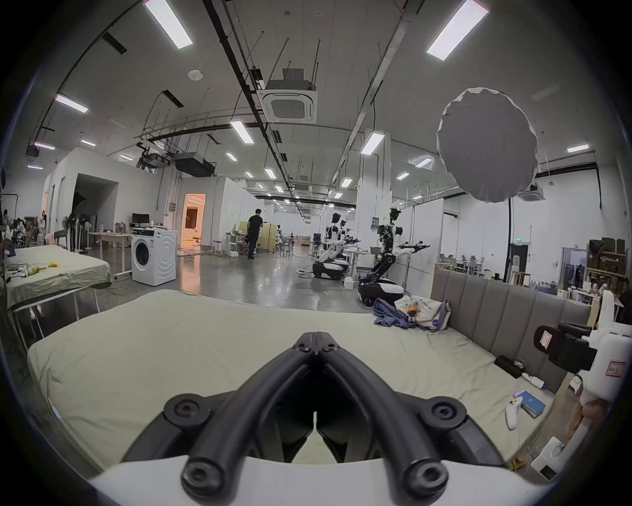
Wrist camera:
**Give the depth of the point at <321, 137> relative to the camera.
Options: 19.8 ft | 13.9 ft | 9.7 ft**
19.8 ft

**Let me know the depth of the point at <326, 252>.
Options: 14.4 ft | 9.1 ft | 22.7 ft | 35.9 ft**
14.4 ft

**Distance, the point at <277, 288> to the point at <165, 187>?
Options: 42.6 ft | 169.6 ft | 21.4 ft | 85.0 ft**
21.4 ft

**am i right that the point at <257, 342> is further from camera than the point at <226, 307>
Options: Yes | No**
No

